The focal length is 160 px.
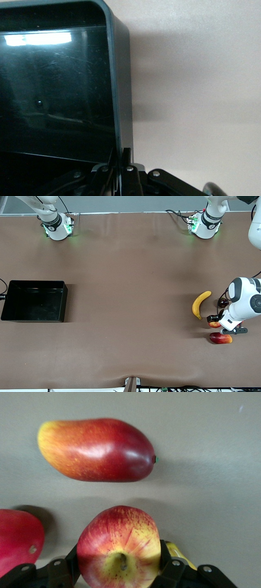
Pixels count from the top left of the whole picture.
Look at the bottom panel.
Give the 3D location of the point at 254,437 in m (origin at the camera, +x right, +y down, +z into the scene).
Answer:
(0.155, -0.069, 0.198)

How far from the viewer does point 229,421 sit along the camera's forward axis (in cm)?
19.4

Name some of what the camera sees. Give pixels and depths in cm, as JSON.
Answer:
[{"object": "mango", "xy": [95, 450], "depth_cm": 14.0}, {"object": "apple", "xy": [119, 545], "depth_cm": 11.3}]

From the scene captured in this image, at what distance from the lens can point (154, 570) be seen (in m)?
0.120

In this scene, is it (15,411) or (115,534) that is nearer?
(115,534)

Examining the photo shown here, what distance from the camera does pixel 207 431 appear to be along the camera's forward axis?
195 millimetres

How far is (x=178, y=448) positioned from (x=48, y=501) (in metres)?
0.180

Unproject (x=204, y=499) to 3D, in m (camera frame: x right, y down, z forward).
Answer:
(0.097, 0.010, 0.210)

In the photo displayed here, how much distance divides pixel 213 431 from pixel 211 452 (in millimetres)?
26

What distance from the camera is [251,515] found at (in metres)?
0.215

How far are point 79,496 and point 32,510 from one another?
6.5 centimetres

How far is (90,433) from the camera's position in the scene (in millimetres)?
141

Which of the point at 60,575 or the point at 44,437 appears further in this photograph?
the point at 44,437

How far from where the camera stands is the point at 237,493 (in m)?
0.210

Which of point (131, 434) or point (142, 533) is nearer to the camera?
point (142, 533)

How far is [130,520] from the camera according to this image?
0.123 meters

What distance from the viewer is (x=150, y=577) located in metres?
0.119

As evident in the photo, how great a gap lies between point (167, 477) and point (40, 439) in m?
0.148
